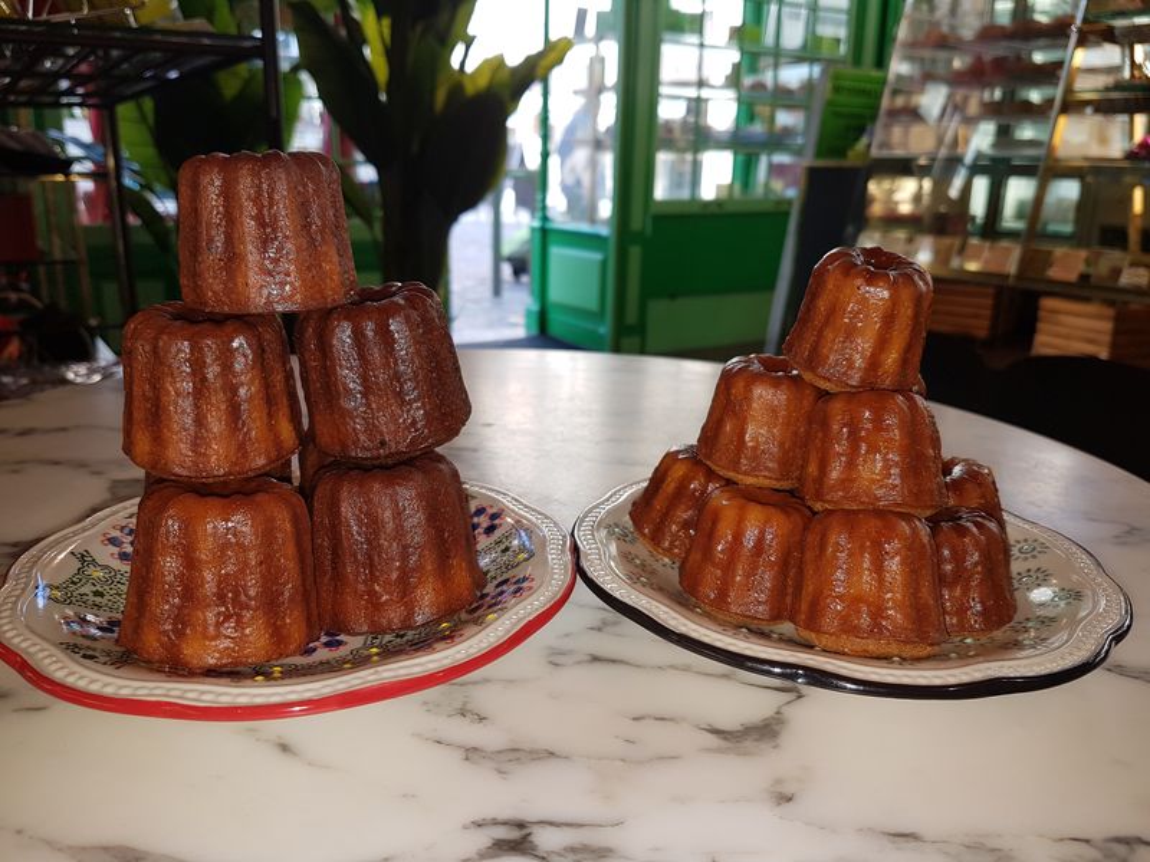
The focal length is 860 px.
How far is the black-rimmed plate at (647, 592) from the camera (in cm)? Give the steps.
Opposite edges: (578, 574), (1133, 619)
Physical size ≈ 21.7 cm
Size in pixels = √((1133 − 578)² + (619 − 574)²) = 557 px
Distance = focal length × physical size ÷ size in pixels = 860 × 21.7 ÷ 557 = 33.5 cm
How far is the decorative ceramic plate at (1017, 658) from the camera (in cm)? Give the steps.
Opposite edges: (578, 572), (1132, 622)
Physical size ≈ 21.7 cm
Size in pixels = √((1132 − 578)² + (622 − 572)²) = 556 px
Distance = focal length × physical size ÷ size in pixels = 860 × 21.7 ÷ 556 = 33.6 cm
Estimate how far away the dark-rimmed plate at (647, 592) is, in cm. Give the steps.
Opposite edges: (576, 567), (1134, 620)
Physical size ≈ 21.9 cm
Size in pixels = √((1134 − 576)² + (620 − 567)²) = 561 px
Distance = focal length × physical size ÷ size in pixels = 860 × 21.9 ÷ 561 = 33.6 cm
